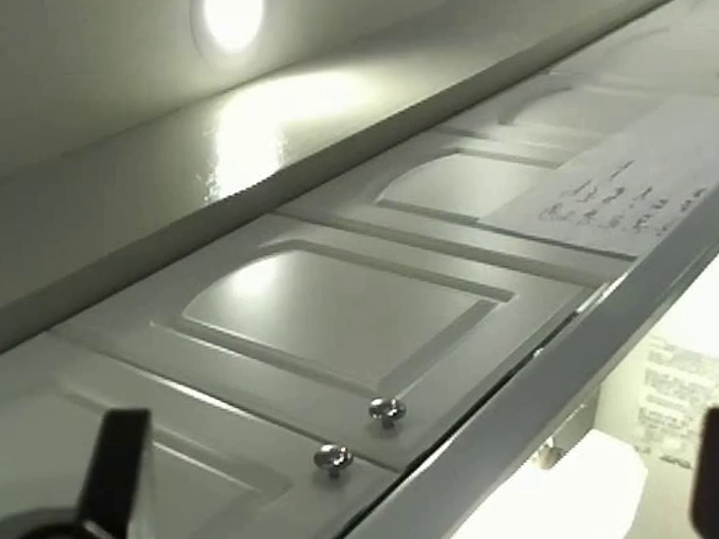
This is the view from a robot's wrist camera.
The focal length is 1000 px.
### Please estimate how far point (36, 467) lies from point (17, 178). (in meters)
0.62 m

### Out of point (483, 34) and point (17, 178), which one is the farther away?
point (483, 34)

### Say whether point (141, 220) is located less than 0.5 m from the camera that shot this.
no

